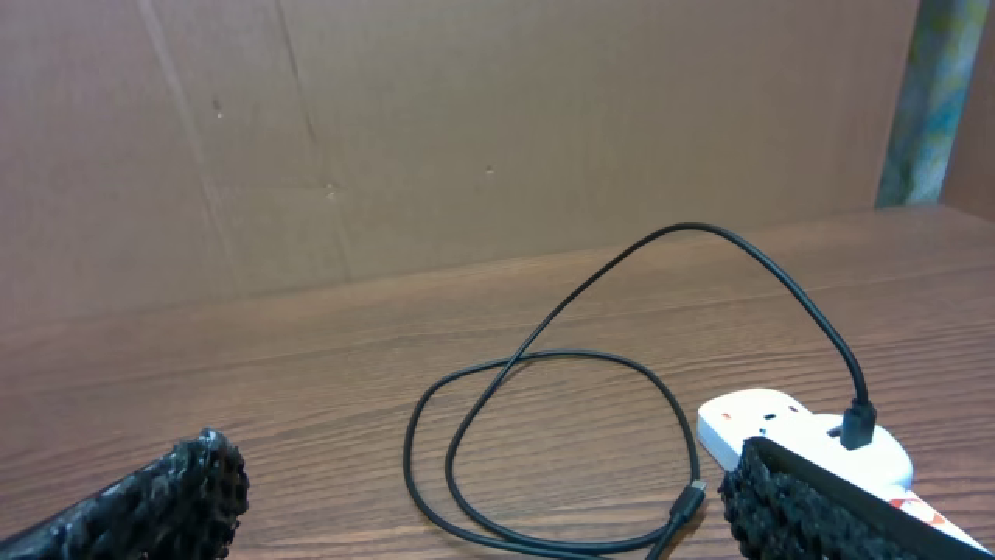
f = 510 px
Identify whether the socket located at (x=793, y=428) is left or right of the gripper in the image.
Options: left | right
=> right
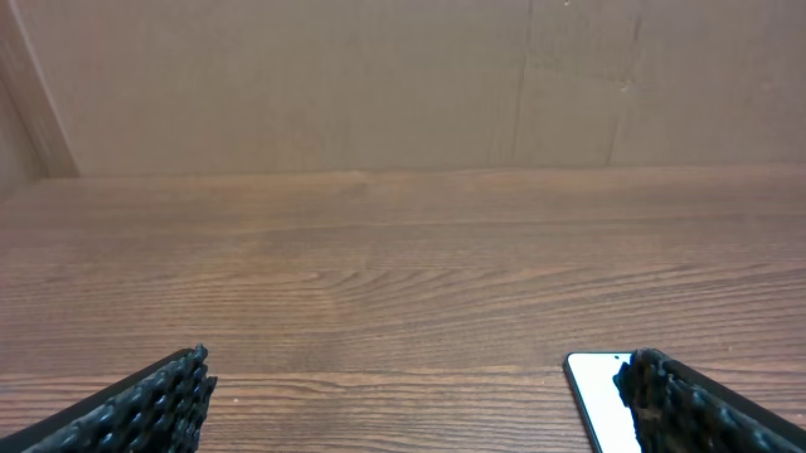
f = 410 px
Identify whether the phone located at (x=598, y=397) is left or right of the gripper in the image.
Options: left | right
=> right
